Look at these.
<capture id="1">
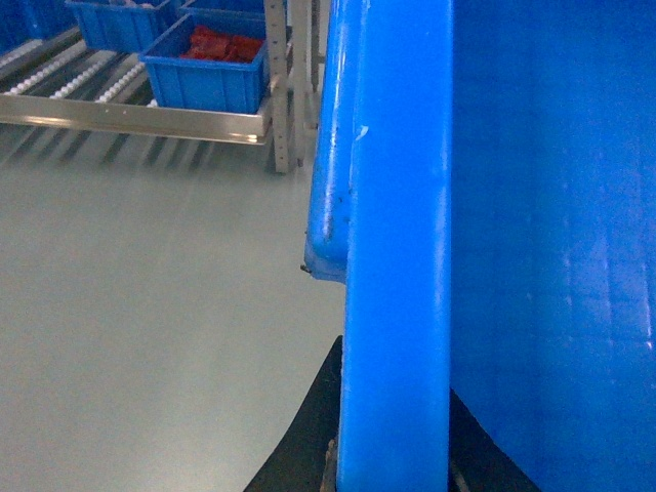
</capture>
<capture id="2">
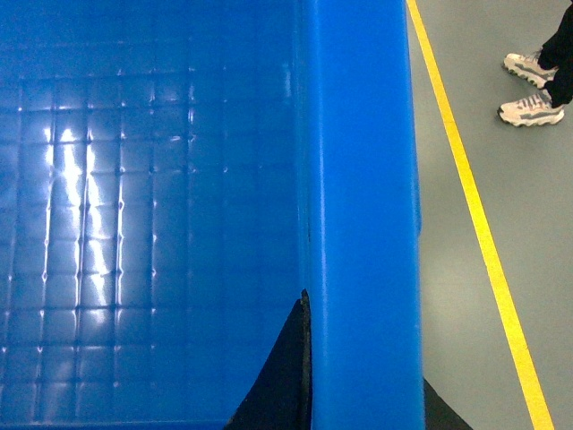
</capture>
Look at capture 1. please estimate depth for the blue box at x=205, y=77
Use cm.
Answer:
129.0
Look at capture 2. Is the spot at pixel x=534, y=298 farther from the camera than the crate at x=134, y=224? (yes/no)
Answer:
Yes
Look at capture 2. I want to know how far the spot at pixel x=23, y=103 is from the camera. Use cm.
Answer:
23.4
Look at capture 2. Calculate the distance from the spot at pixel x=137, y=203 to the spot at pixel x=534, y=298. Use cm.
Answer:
129.8
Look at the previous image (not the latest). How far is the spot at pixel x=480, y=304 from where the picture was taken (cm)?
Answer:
21.6
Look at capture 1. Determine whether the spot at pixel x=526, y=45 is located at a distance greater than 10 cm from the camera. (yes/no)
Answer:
Yes
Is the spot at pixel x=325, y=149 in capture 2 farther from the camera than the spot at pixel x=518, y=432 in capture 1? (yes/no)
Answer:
No
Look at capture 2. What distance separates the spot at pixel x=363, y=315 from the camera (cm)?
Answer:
6.1
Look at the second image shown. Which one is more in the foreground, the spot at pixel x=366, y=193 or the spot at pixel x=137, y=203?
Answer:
spot at pixel x=366, y=193
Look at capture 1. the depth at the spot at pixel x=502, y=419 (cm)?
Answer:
20.4
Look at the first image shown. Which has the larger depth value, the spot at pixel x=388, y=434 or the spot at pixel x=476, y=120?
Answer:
spot at pixel x=476, y=120
